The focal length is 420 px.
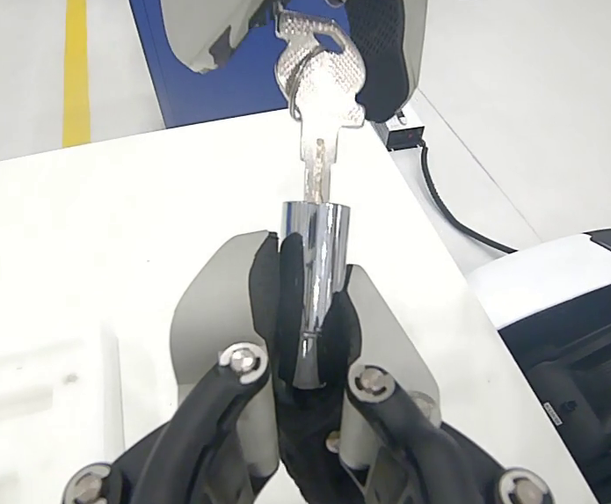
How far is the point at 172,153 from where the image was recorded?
0.596 m

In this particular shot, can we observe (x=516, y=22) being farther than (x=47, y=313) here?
Yes

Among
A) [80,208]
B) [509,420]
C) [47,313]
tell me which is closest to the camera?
[509,420]

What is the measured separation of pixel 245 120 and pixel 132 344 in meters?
0.374

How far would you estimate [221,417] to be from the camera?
7.9cm

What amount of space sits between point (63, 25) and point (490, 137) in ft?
6.602

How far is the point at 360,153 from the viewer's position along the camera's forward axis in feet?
1.971

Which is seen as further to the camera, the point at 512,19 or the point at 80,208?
the point at 512,19

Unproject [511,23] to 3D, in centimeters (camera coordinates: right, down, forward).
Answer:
(106.3, -118.2, 216.4)

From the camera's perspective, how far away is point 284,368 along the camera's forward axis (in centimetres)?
10.9

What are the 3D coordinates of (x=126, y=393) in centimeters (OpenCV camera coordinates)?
(-17.2, 13.5, 39.4)

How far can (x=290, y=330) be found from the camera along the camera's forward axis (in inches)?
4.28

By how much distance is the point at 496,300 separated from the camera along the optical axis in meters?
0.744

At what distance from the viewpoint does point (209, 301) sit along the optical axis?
0.102m

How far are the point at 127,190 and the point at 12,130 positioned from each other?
4.483 feet

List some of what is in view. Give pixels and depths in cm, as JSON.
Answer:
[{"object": "silver key", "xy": [324, 83], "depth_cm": 12.1}, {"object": "chrome lock cylinder", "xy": [315, 282], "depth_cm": 11.0}]

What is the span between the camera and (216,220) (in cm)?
52.4

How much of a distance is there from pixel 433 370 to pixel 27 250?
18.88 inches
